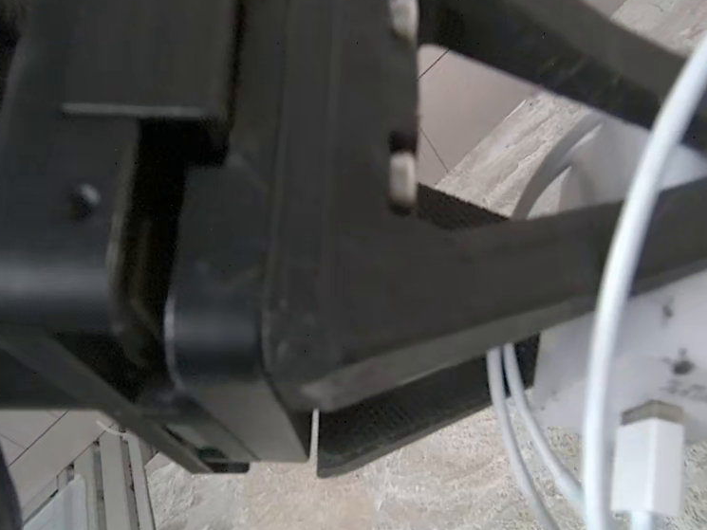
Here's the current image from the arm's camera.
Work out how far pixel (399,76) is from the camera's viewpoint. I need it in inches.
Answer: about 2.9 in
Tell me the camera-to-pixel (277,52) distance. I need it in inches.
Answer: about 3.0 in
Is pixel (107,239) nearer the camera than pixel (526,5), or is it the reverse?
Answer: pixel (107,239)
